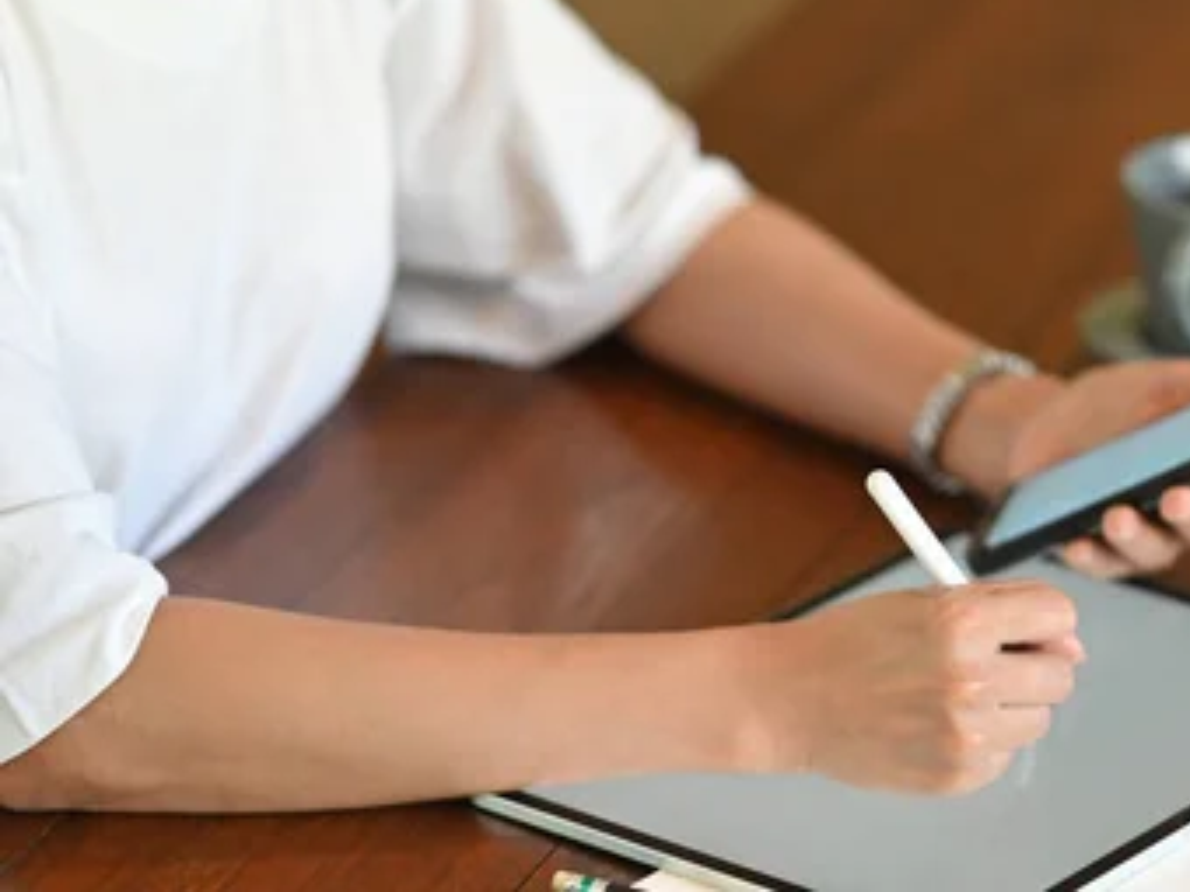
Query: the white stylus pen @ x=929, y=557 how wide
Result: That'd be about 0.01 metres.
Query: Which has the larger depth value, the white saucer @ x=1132, y=341 or the white stylus pen @ x=929, y=557?
Result: My answer is the white saucer.
Query: Determine the distance from the white stylus pen @ x=929, y=557 to the white saucer @ x=1132, y=341.
Result: I get 0.26 metres.
